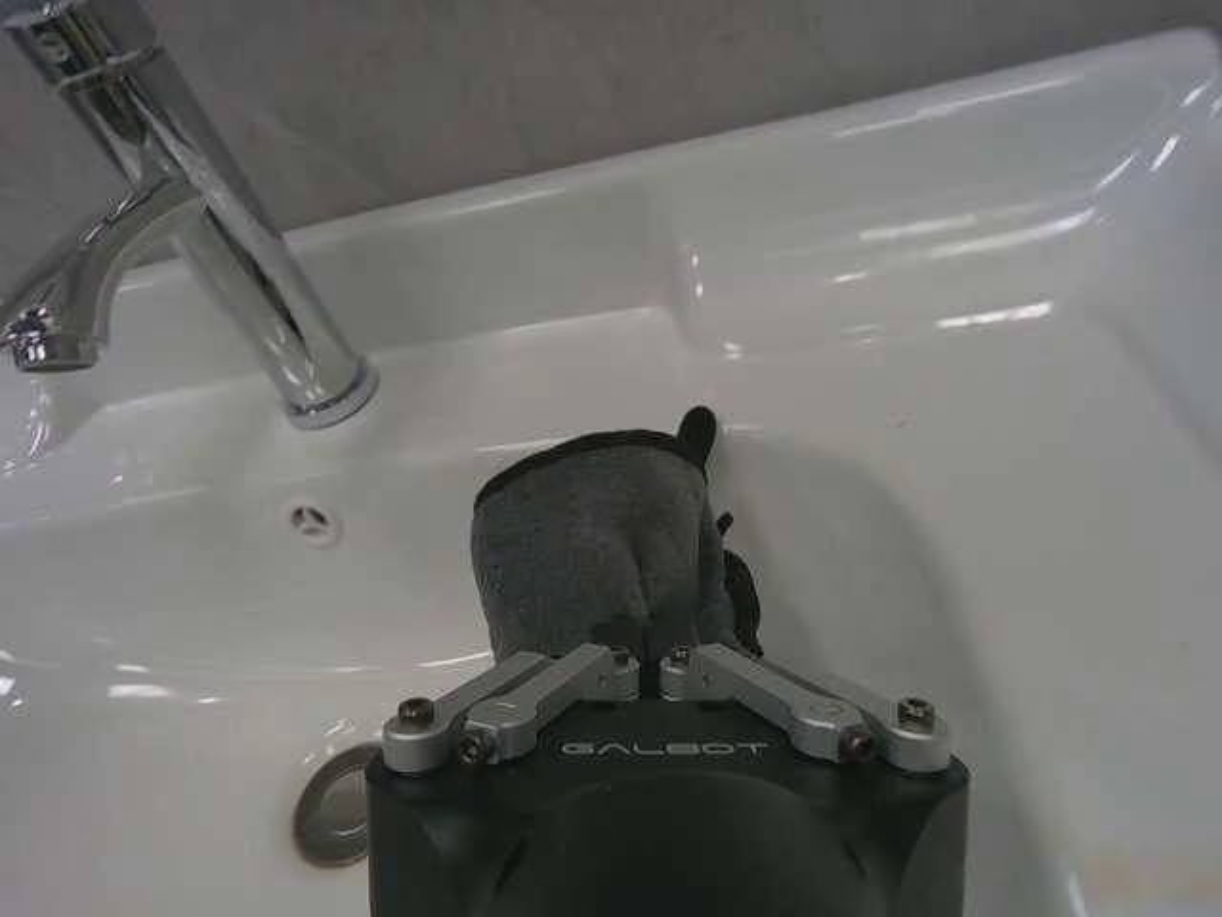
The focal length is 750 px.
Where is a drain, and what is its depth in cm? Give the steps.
Location: (329, 816)
Edge pixels: (326, 866), (339, 754)
Span in pixels = √((339 − 326)² + (866 − 754)²) = 113 px
True span ≈ 5.1 cm
Distance = focal length × true span / span in pixels = 750 × 5.1 / 113 = 33.8 cm
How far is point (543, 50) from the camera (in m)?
0.333
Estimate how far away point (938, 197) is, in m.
0.317
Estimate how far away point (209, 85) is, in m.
0.354
